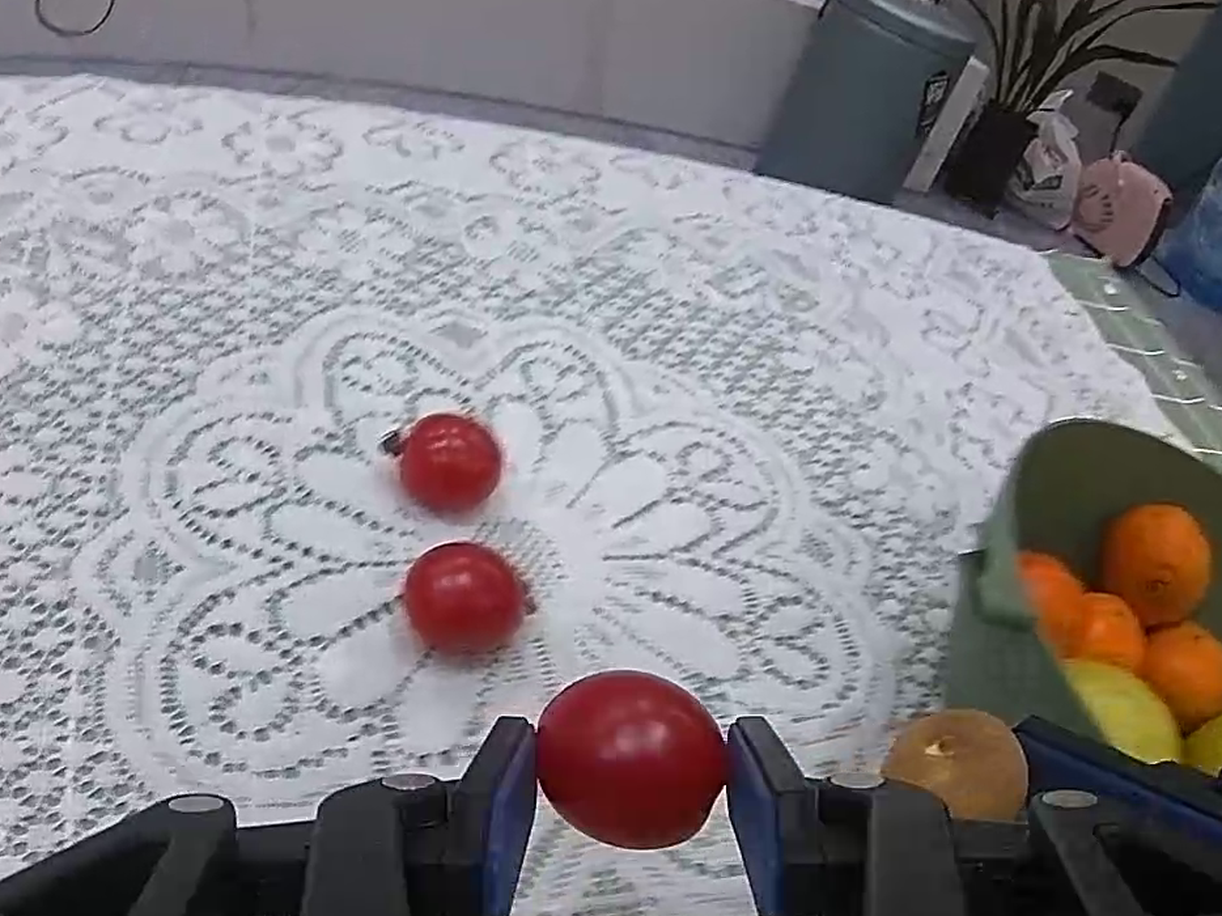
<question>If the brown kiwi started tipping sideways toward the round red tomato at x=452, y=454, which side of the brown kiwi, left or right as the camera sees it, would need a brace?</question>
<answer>left</answer>
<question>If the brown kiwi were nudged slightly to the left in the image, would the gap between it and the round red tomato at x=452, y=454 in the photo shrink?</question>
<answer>yes</answer>
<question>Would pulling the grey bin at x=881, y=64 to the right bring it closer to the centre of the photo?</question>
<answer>no</answer>
